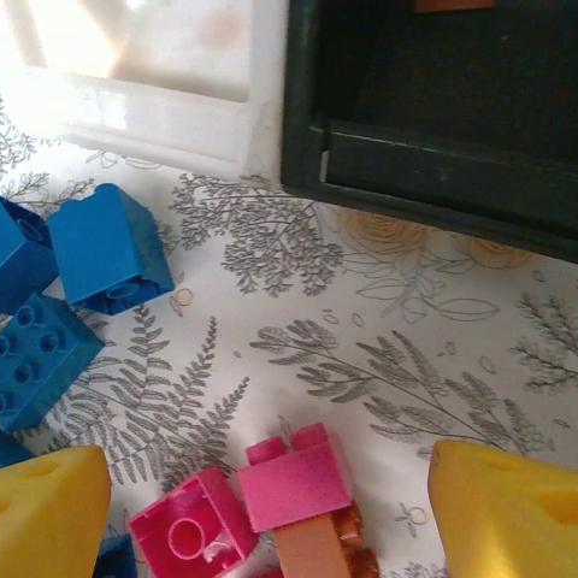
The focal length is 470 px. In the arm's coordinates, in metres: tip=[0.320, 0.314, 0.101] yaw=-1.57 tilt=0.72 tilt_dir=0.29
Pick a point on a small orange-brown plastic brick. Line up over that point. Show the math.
Small orange-brown plastic brick: pixel (323, 547)
Where the gripper would land: (310, 445)
Error right in the picture ≈ 0.002 m
Error up in the picture ≈ -0.029 m
Picture right, in the arm's axes = (cos(yaw), sin(yaw)) = (cos(-1.57), sin(-1.57)) = (0.001, -1.000)
Picture up, in the arm's axes = (-sin(yaw), cos(yaw)) = (1.000, 0.001)
Move = error right × picture right + error up × picture up = 0.002 × (0.001, -1.000) + (-0.029) × (1.000, 0.001) = (-0.029, -0.002) m
New position = tip + move = (0.320, 0.314) + (-0.029, -0.002) = (0.291, 0.312) m
Distance to move = √((-0.029)² + (-0.002)²) = 0.029 m
Lined up already (within 0.02 m)? 0.029 ≥ 0.02, so no
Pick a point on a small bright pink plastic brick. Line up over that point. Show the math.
Small bright pink plastic brick: pixel (194, 535)
Where the gripper would land: (310, 445)
Error right in the picture ≈ -0.043 m
Error up in the picture ≈ -0.031 m
Picture right, in the arm's axes = (cos(yaw), sin(yaw)) = (cos(-1.57), sin(-1.57)) = (0.001, -1.000)
Picture up, in the arm's axes = (-sin(yaw), cos(yaw)) = (1.000, 0.001)
Move = error right × picture right + error up × picture up = -0.043 × (0.001, -1.000) + (-0.031) × (1.000, 0.001) = (-0.031, 0.043) m
New position = tip + move = (0.320, 0.314) + (-0.031, 0.043) = (0.289, 0.357) m
Distance to move = √((-0.031)² + 0.043²) = 0.053 m
Lined up already (within 0.02 m)? 0.053 ≥ 0.02, so no
